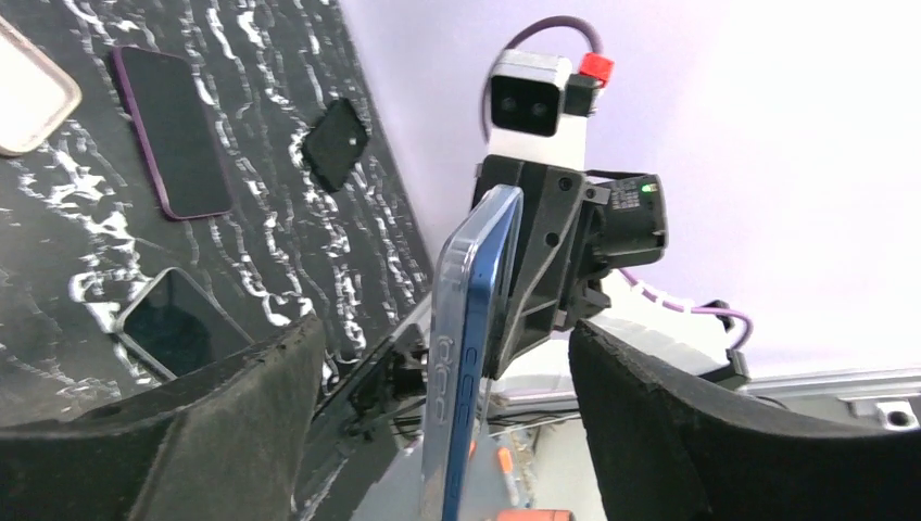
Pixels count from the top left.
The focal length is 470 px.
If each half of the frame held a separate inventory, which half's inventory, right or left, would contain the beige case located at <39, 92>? left
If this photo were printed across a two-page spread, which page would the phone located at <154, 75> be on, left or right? left
